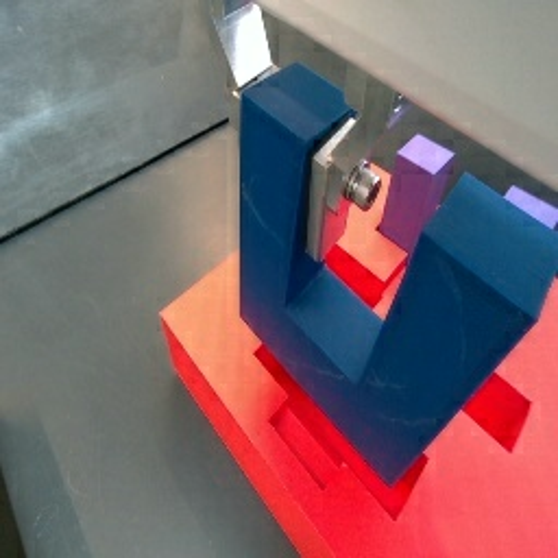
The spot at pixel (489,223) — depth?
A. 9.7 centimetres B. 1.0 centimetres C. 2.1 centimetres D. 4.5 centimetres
A. 9.7 centimetres

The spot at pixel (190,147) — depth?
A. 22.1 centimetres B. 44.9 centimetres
B. 44.9 centimetres

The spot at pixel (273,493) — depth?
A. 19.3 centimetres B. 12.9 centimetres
A. 19.3 centimetres

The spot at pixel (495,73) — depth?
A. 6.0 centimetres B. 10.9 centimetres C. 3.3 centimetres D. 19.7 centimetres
A. 6.0 centimetres

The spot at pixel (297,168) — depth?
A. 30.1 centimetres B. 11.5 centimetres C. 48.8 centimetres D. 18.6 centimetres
B. 11.5 centimetres

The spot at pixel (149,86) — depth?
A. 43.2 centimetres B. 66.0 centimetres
A. 43.2 centimetres

